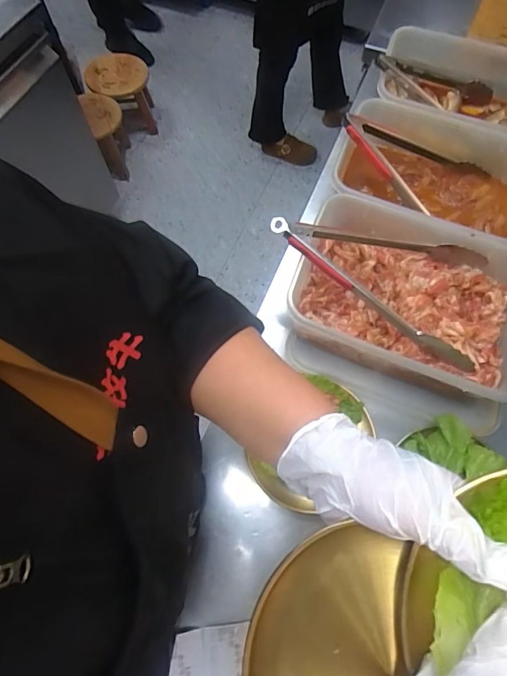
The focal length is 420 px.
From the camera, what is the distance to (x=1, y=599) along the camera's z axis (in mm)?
187

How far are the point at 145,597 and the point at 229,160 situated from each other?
1.820m

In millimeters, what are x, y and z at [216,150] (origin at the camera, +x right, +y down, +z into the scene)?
(-164, -845, 1822)

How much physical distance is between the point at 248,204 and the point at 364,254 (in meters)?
1.124

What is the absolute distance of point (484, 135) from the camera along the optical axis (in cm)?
63.7

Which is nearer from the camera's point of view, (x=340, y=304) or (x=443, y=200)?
(x=340, y=304)

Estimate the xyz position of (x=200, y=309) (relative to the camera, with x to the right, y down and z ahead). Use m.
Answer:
(-0.043, -0.026, 0.353)

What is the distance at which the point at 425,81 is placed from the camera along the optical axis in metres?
0.729

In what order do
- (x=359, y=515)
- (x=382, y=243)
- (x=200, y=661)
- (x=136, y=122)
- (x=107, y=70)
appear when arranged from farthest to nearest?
(x=136, y=122) > (x=107, y=70) > (x=382, y=243) > (x=200, y=661) > (x=359, y=515)

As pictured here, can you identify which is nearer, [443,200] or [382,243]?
[382,243]

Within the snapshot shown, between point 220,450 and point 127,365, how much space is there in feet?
1.042

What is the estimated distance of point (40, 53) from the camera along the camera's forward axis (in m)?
1.039

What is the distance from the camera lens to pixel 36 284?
227 millimetres

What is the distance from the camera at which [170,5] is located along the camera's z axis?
6.583ft

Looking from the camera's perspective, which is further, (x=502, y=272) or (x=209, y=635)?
(x=502, y=272)

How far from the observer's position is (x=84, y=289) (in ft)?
0.822

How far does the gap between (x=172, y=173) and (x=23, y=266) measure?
5.594ft

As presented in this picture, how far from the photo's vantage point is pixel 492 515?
0.824 ft

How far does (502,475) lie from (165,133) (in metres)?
1.944

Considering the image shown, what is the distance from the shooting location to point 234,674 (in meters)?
0.485

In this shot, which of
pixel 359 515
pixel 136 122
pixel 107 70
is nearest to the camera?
pixel 359 515

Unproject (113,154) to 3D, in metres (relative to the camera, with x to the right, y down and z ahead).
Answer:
(-0.577, -0.765, 1.703)

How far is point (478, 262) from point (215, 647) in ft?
1.868
